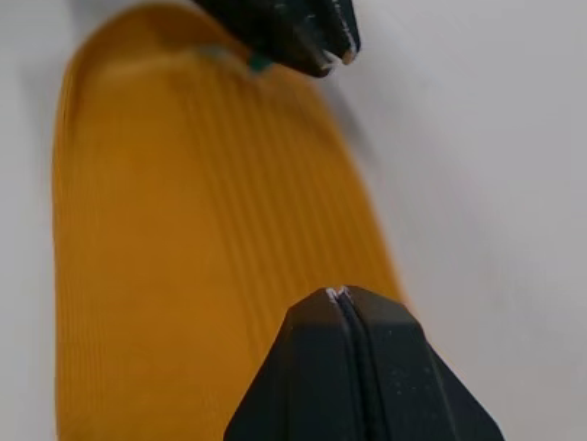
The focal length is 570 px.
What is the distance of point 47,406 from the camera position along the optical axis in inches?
4.33

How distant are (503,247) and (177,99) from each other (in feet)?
0.311

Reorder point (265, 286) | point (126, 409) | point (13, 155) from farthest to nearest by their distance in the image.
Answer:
1. point (13, 155)
2. point (265, 286)
3. point (126, 409)

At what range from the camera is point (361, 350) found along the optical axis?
71mm

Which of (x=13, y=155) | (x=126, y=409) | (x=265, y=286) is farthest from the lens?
(x=13, y=155)

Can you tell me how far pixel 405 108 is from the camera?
166 millimetres

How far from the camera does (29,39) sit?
0.589 ft

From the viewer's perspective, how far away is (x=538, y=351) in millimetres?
120

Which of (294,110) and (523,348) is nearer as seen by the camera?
(523,348)

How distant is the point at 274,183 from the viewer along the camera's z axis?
143 millimetres

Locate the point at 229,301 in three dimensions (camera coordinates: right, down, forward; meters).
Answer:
(-0.014, 0.018, 0.126)

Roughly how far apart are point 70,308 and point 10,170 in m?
0.048

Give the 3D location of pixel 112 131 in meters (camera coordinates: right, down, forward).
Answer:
(-0.049, -0.024, 0.153)

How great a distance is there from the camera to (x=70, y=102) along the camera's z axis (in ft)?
0.512

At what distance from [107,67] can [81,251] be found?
62 millimetres

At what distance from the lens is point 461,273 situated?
0.432ft

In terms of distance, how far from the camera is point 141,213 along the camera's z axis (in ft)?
0.456

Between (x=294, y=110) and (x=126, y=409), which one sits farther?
(x=294, y=110)

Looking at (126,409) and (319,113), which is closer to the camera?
(126,409)

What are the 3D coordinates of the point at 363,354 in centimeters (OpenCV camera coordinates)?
(0.9, 1.7, 7.1)

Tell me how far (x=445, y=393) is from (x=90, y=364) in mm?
76

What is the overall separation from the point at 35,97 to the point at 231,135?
6.1 cm

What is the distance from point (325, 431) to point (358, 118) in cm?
11.6
